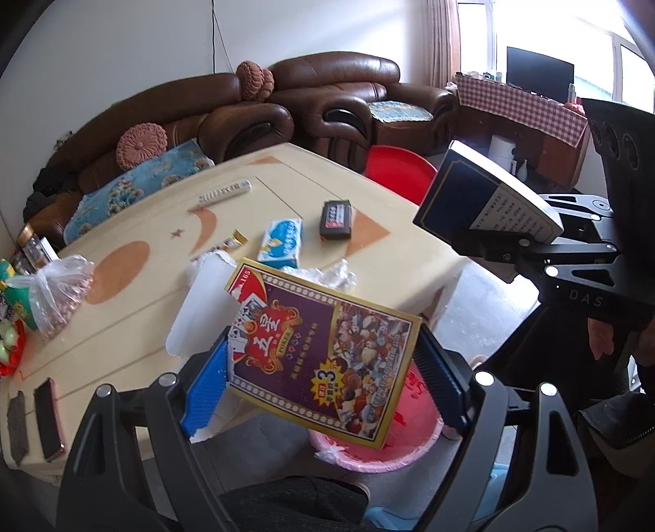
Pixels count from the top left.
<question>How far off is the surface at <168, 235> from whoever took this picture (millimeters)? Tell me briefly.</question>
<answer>485 millimetres.</answer>
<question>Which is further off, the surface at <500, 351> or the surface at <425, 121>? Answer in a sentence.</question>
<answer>The surface at <425, 121> is the farther one.</answer>
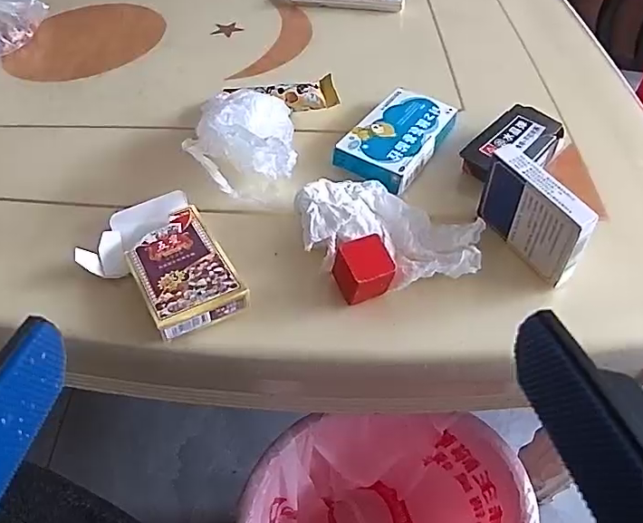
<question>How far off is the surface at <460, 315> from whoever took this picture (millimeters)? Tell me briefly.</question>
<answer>353 millimetres.</answer>
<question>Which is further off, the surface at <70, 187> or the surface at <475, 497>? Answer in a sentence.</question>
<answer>The surface at <475, 497> is the farther one.</answer>
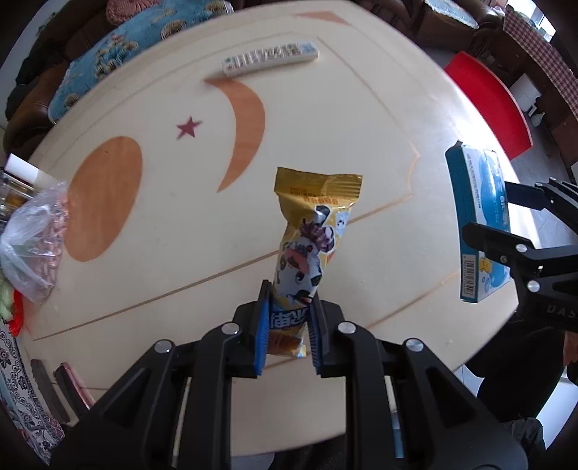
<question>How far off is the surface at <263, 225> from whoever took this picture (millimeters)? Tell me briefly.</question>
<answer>210 millimetres.</answer>
